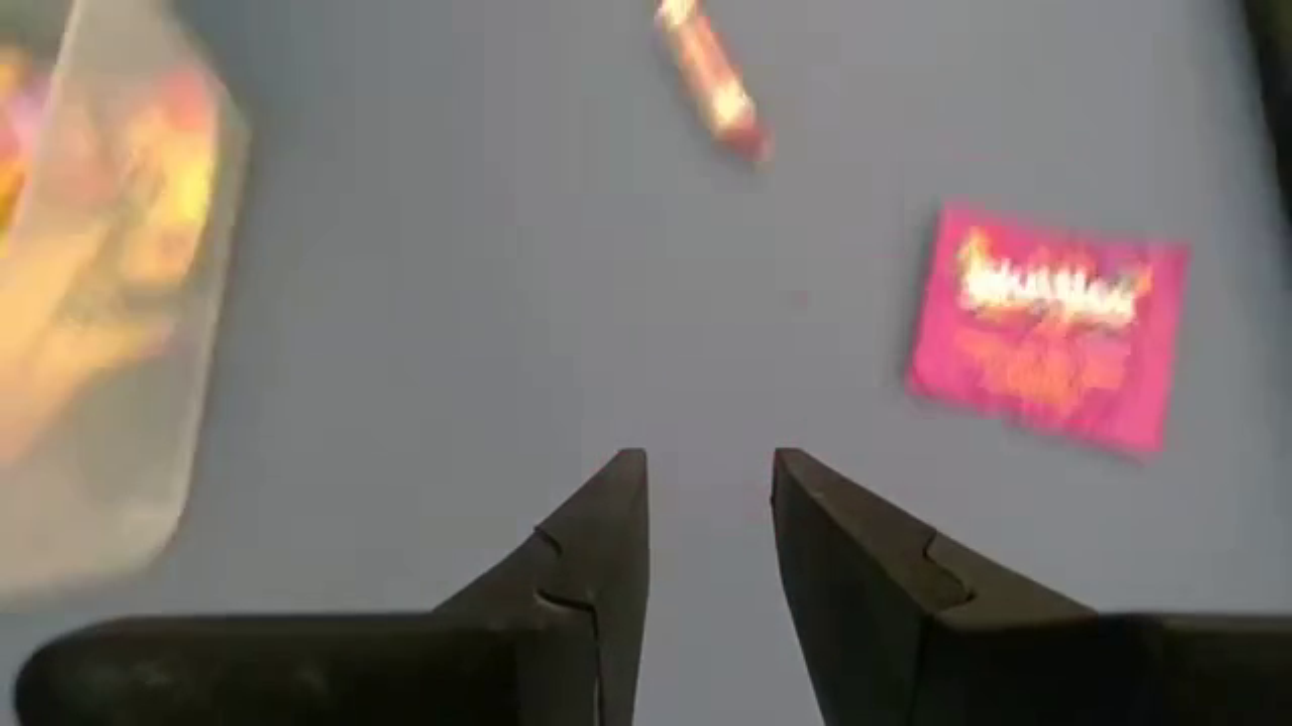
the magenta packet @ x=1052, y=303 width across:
8.7 cm
